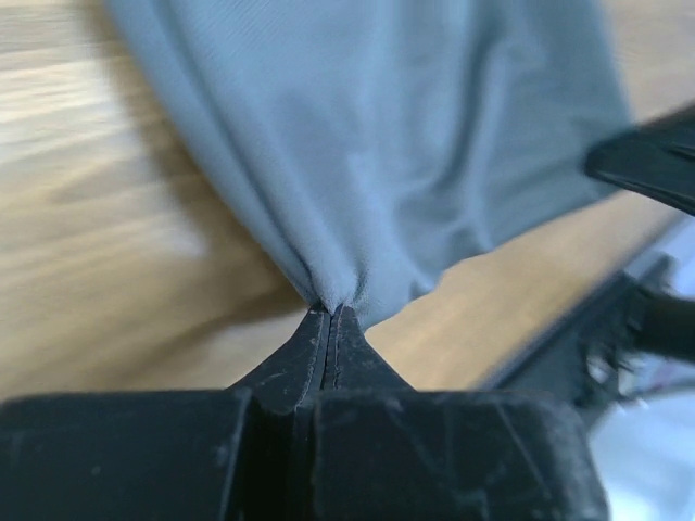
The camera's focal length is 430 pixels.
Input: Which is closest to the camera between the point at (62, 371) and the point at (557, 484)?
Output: point at (557, 484)
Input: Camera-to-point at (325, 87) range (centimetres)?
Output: 16.9
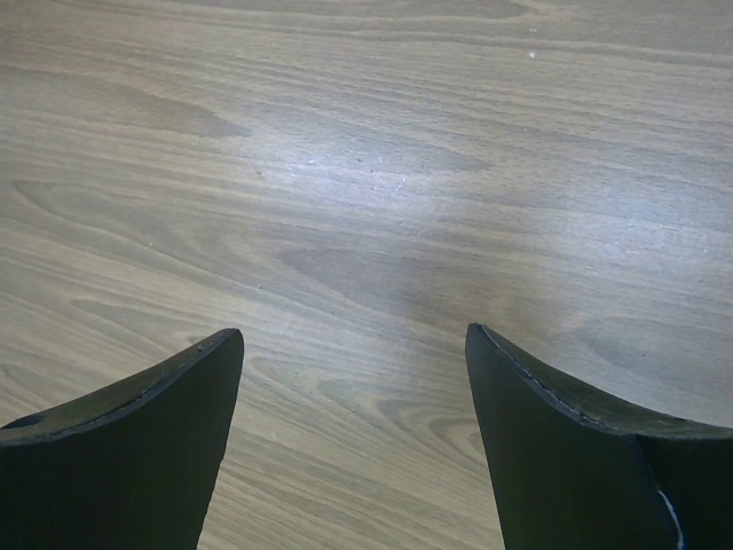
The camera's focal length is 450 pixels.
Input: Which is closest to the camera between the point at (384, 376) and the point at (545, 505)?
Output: point at (545, 505)
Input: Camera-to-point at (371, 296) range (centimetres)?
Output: 24.2
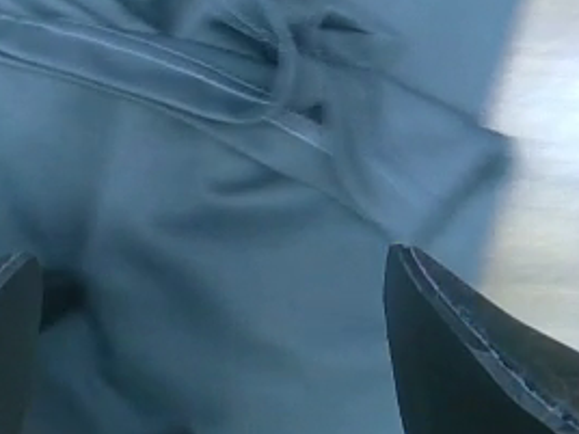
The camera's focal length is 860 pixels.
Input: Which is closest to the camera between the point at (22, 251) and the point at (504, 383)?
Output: point at (504, 383)
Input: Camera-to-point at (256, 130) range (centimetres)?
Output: 27.8
